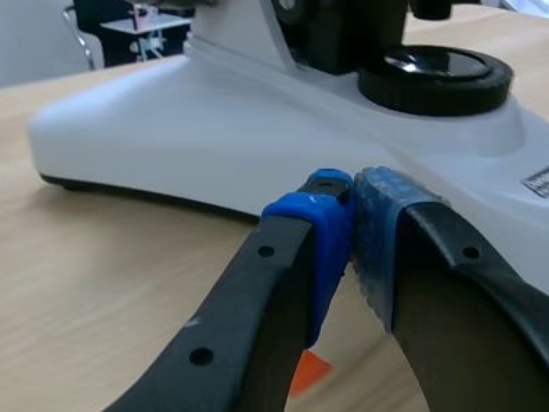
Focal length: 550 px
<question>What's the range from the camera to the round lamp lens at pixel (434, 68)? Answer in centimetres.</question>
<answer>22.0</answer>
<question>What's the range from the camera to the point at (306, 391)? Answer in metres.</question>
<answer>0.187</answer>
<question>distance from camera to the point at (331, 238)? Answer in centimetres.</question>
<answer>11.3</answer>
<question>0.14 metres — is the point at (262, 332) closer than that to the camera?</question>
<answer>Yes.</answer>
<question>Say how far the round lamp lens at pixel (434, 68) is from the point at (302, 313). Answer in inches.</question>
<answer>6.0</answer>
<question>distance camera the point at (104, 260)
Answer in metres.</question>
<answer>0.254</answer>
